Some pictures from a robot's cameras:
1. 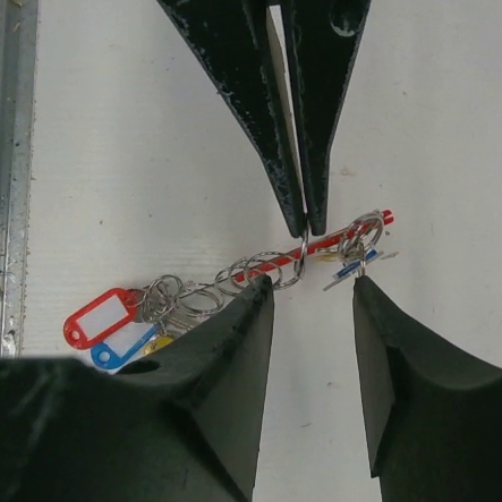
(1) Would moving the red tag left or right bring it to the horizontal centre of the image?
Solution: right
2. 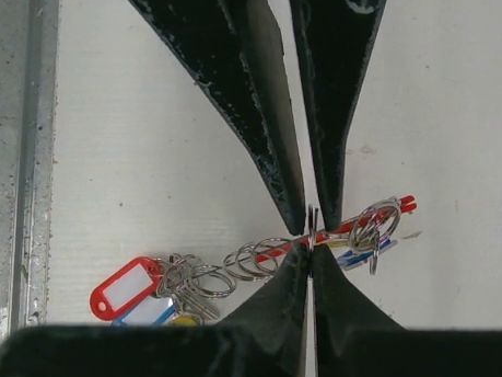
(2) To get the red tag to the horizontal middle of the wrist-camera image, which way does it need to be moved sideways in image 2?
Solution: right
